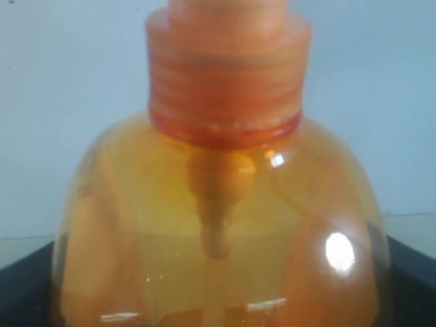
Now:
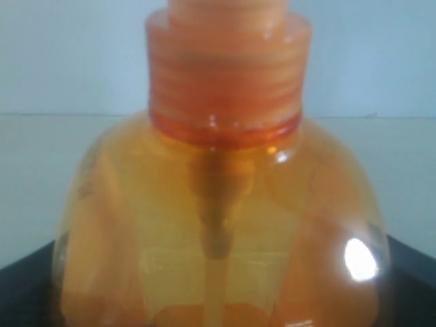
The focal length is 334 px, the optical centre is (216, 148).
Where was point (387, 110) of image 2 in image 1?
[397, 209]
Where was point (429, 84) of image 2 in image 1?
[434, 182]
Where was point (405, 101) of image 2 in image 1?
[413, 200]
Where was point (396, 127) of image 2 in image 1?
[414, 224]
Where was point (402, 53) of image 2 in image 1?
[393, 158]
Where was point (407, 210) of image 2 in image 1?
out of view
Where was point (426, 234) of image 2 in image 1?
out of view
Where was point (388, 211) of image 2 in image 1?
out of view
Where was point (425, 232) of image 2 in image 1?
out of view
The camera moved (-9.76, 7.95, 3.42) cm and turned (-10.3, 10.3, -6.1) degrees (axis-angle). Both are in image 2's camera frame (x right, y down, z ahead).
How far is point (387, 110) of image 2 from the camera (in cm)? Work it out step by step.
In image 1: (397, 209)
Lens distortion: small
Corrected for the turn = (397, 209) rotated by (10.3, -10.3, 6.1) degrees = (319, 160)
Shift in x = 319 - 387 = -68 px
Pixels from centre = 319 - 216 = 103 px
Depth = (focal length * move right - pixels from centre * move ahead) / shift = (334 * (-9.76) - 103 * 3.42) / (-68) = (-3259.84 - 352.26) / (-68) = -3612.1 / (-68) = 53.1 cm
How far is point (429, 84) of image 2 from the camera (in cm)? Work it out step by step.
In image 1: (434, 182)
Lens distortion: small
Corrected for the turn = (434, 182) rotated by (10.3, -10.3, 6.1) degrees = (354, 139)
Shift in x = 354 - 429 = -75 px
Pixels from centre = 354 - 216 = 138 px
Depth = (focal length * move right - pixels from centre * move ahead) / shift = (334 * (-9.76) - 138 * 3.42) / (-75) = (-3259.84 - 471.96) / (-75) = -3731.8 / (-75) = 49.8 cm
